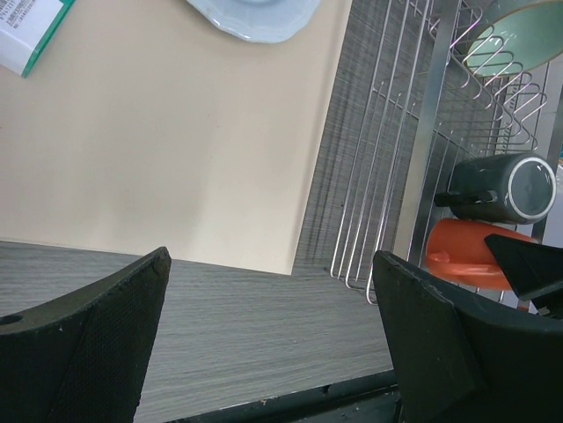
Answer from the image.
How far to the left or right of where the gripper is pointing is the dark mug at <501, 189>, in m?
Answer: Maybe 0.251 m to the right.
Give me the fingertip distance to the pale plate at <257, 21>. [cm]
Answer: Approximately 20.2 cm.
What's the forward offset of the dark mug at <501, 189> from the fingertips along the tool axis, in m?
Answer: Roughly 0.182 m ahead of the tips.
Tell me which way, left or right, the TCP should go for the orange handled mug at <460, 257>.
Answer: I'd say right.
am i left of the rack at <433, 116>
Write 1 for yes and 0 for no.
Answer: 1
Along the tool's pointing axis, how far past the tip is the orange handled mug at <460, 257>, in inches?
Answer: It's 5.3 in.
